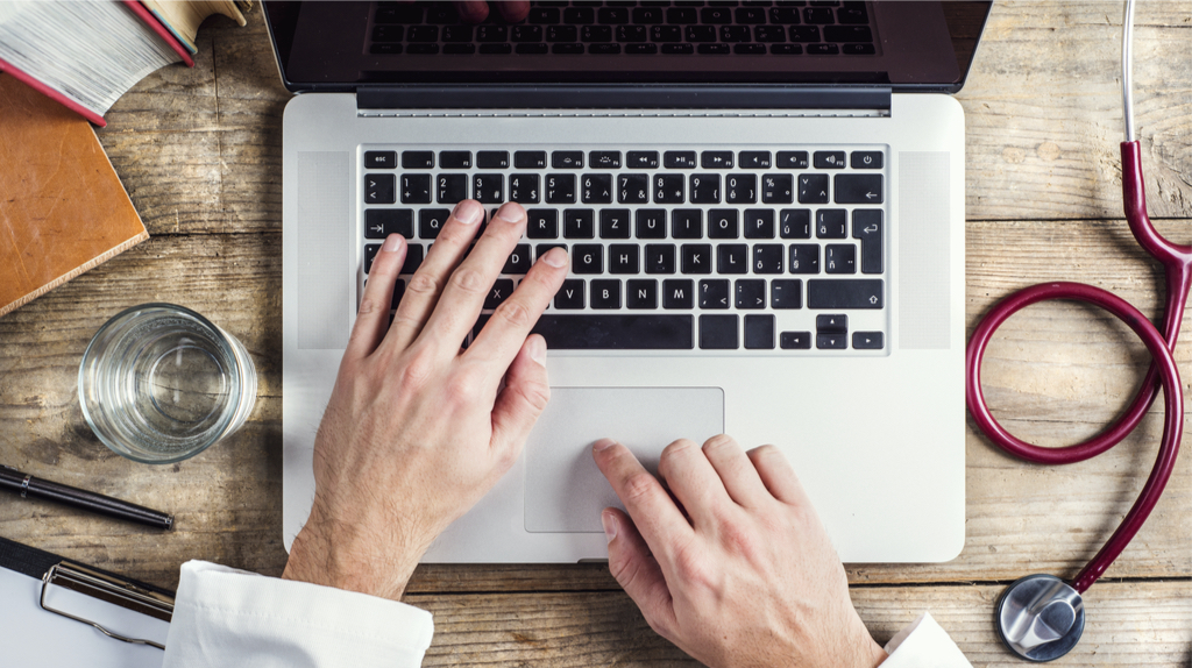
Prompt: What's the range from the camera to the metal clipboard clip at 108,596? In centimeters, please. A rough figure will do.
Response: 43 cm

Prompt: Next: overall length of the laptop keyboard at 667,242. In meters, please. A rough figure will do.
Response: 0.27 m

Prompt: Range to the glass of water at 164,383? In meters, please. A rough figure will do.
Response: 0.45 m

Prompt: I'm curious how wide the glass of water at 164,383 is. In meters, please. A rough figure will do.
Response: 0.09 m

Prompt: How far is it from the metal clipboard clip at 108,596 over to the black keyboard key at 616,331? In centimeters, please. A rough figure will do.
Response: 30 cm

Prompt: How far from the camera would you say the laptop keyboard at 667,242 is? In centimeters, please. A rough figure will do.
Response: 43 cm

